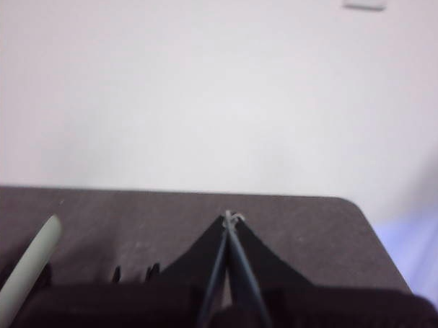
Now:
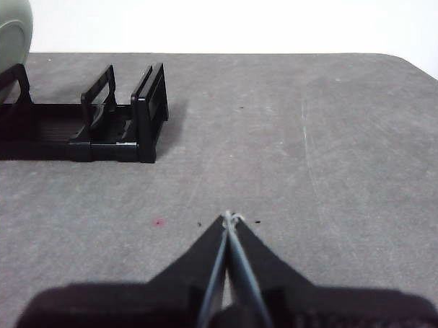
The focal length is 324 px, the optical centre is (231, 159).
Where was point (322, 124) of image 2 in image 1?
hidden
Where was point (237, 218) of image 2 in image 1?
on the gripper
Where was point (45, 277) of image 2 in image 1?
out of view
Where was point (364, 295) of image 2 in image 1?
on the gripper
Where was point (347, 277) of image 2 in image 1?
out of view
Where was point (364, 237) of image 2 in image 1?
out of view
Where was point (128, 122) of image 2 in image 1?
hidden
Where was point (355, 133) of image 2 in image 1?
hidden
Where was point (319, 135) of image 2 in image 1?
hidden
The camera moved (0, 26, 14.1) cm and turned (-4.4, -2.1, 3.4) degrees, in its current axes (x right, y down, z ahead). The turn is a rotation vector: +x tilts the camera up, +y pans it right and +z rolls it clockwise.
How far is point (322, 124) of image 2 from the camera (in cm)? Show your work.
In image 1: hidden, so can't triangulate
Estimated depth ≈ 45.0 cm
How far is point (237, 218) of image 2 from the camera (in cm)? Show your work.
In image 1: it moves with the camera, so can't triangulate
Estimated depth ≈ 12.9 cm
